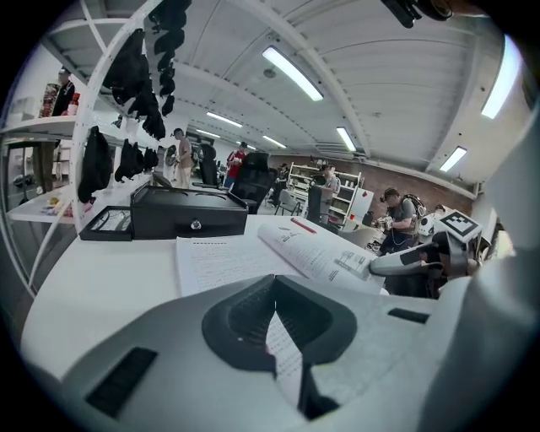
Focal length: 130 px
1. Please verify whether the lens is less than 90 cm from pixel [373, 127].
Nope
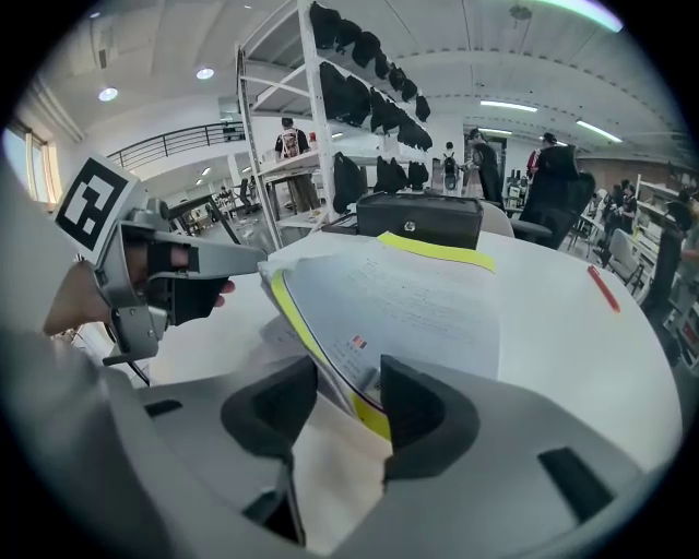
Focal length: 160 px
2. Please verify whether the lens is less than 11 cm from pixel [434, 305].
Nope
